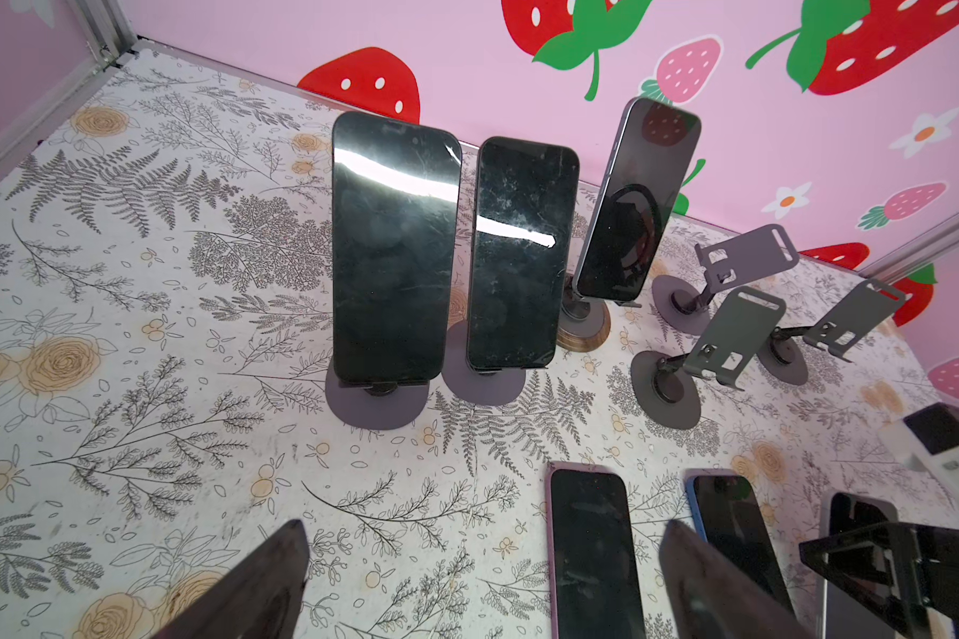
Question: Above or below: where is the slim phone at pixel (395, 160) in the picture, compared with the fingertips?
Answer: In the picture, the slim phone at pixel (395, 160) is above the fingertips.

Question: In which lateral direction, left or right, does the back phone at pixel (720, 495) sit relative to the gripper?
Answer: Right, judging by the image.

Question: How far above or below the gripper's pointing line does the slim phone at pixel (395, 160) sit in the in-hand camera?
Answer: Go 7.8 cm up.

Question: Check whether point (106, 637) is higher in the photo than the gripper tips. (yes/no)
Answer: No.

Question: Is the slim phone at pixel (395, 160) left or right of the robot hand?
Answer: Left.

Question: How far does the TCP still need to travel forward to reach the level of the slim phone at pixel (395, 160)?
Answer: Something like 15.9 cm.

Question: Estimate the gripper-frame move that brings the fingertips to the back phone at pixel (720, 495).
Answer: You'd move 22.0 cm right, 18.6 cm down and 17.0 cm forward.

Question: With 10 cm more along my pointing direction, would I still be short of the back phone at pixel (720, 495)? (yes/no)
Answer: Yes

